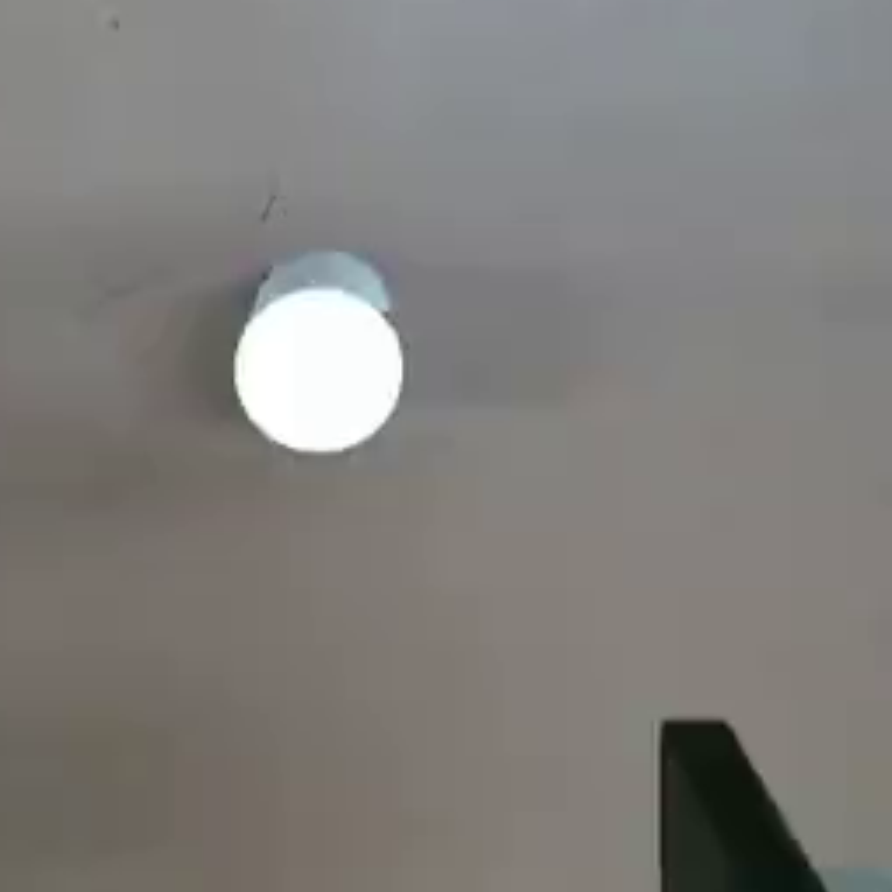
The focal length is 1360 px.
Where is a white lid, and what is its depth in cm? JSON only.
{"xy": [323, 355], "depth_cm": 46.1}
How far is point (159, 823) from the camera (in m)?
0.61
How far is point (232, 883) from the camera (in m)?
0.61
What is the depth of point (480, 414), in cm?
58.5
